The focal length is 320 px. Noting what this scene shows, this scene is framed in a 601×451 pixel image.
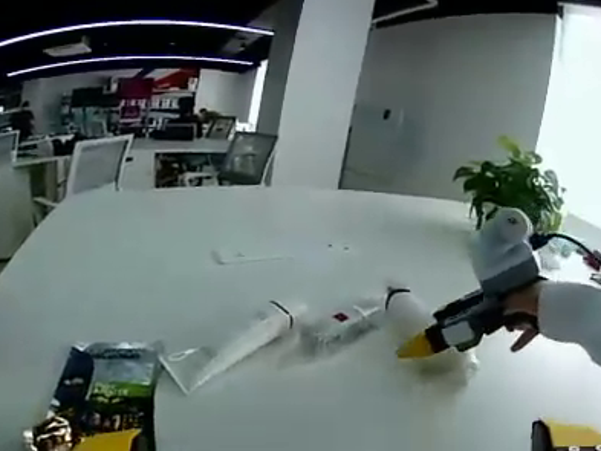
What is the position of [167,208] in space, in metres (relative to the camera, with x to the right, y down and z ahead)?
(-0.355, -0.055, 0.812)

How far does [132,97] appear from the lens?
419.7cm

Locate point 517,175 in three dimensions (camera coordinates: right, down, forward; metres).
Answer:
(0.664, -0.187, 0.838)

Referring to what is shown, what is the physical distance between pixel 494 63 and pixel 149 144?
3149mm

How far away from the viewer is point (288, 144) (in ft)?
9.966

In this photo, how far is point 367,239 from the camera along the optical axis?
0.757 metres

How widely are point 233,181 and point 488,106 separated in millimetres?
2293

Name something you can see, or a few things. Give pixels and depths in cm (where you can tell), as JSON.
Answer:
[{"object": "dark foil packet", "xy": [106, 386], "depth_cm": 24.6}, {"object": "flat-ended tube", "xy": [237, 346], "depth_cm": 32.1}, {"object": "large tube", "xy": [416, 324]}, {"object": "red-labelled tube", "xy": [344, 326], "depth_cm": 36.3}]

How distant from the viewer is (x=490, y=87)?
7.933ft

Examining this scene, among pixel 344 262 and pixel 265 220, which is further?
pixel 265 220

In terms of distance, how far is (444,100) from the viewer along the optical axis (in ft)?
9.545

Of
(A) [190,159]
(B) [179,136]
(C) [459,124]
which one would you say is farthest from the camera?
(B) [179,136]

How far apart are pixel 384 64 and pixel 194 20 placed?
3.062 metres

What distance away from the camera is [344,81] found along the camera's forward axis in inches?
119.27

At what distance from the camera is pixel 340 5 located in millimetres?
2691

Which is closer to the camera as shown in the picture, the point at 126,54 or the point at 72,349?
the point at 72,349

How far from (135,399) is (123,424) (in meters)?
0.031

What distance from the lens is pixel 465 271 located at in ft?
2.107
